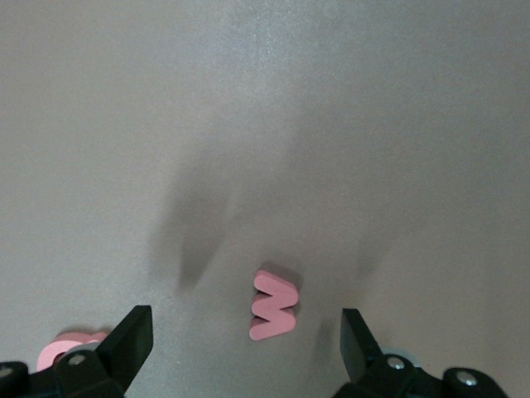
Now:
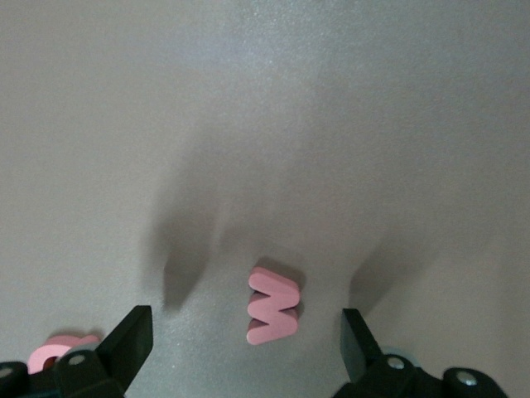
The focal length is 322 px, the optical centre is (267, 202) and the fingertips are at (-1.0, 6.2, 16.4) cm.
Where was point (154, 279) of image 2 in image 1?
[159, 278]
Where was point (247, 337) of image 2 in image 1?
[249, 333]
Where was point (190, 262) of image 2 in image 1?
[194, 261]
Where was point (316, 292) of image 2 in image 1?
[312, 293]
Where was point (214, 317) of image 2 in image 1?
[217, 315]
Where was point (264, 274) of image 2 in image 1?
[266, 275]
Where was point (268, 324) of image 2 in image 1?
[269, 321]
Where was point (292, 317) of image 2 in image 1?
[291, 316]
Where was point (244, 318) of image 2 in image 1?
[247, 316]
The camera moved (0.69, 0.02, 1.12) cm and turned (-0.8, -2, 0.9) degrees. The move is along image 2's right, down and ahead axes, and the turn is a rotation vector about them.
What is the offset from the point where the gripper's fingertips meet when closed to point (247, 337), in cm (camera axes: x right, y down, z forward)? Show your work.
In image 1: (249, 333)
Lens distortion: small
With the camera's turn undone = (249, 333) rotated by (0.8, 2, -0.9) degrees = (262, 328)
Parallax in x = 262 - 247 = 15 px
Pixels from centre = 262 - 267 = -5 px
Depth = (focal length · move right - pixels from centre · move ahead) / parallax = (322 · 0.69 - (-5) · 1.12) / 15 = (222.18 - (-5.6)) / 15 = 227.78 / 15 = 15.2 cm
Right of the camera = (x - centre x) · depth / focal length = (247 - 267) · 15.2 / 322 = -0.9 cm
Down from the camera = (y - centre y) · depth / focal length = (337 - 202) · 15.2 / 322 = 6.4 cm
From the fingertips = (right, down, depth) - fingertips = (-0.9, 6.4, 15.2) - (-1.0, 6.2, 16.4) = (0.1, 0.2, -1.2) cm
Would the fingertips close on that exact spot? yes
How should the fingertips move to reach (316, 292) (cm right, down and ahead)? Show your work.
In image 1: (312, 293)
Lens distortion: small, but the shift is too small to rely on once the turn is undone
Estimated depth ≈ 15.3 cm
Right of the camera = (x - centre x) · depth / focal length = (316 - 267) · 15.3 / 322 = 2.3 cm
Down from the camera = (y - centre y) · depth / focal length = (292 - 202) · 15.3 / 322 = 4.3 cm
From the fingertips = (right, down, depth) - fingertips = (2.3, 4.3, 15.3) - (-1.0, 6.2, 16.4) = (3.3, -1.9, -1.1) cm
Would the fingertips close on that exact spot? no
